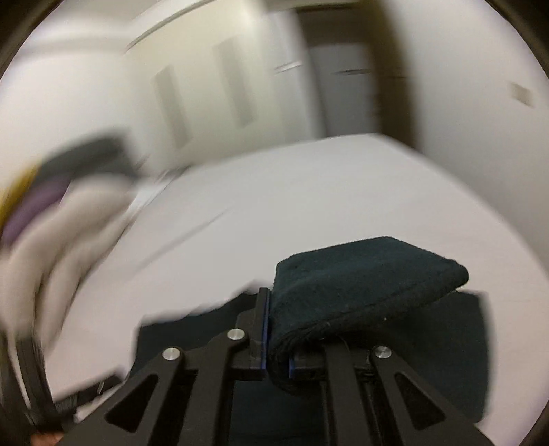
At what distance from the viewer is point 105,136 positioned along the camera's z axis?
1399 millimetres

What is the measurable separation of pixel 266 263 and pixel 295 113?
2.58m

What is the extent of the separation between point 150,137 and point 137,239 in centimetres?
228.7

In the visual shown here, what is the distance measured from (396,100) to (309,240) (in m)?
2.50

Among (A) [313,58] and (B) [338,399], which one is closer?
(B) [338,399]

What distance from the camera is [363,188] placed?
43.6 centimetres

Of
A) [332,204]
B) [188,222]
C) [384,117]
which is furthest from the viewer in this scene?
[384,117]

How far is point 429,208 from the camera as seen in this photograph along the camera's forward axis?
31.8 centimetres

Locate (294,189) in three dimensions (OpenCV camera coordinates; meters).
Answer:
(0.050, -0.083, 0.524)

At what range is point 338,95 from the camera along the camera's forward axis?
2895 mm

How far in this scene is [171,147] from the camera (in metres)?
2.32

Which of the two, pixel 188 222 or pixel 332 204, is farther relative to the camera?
pixel 188 222

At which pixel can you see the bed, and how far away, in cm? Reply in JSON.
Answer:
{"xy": [308, 199], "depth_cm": 46.2}

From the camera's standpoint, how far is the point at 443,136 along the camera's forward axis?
4.359 ft

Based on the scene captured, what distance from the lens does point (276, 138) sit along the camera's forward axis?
229.4 cm

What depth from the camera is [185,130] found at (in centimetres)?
221.2

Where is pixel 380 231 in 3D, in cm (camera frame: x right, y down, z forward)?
(16.9, 1.2, 31.2)

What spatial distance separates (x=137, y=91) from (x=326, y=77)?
2.70m
